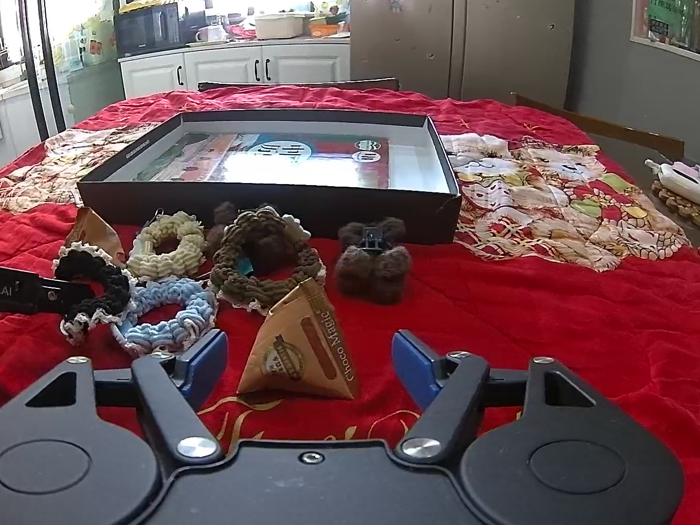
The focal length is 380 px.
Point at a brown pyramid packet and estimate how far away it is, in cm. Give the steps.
Location: (300, 351)
Endpoints: (298, 392), (304, 281)
Size in the image = sqrt((304 - 298)**2 + (392 - 281)**2) = 111 px
Real size ~ 5.1 cm
Depth = focal length * real size / size in the image = 380 * 5.1 / 111 = 17.5 cm
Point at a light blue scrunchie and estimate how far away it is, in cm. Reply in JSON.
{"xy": [191, 322], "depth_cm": 18.6}
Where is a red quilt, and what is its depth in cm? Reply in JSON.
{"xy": [529, 303], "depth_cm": 21.2}
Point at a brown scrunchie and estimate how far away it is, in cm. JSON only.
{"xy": [246, 291], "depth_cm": 21.1}
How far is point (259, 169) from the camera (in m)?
0.380
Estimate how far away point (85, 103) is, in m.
1.874
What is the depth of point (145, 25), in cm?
176.4
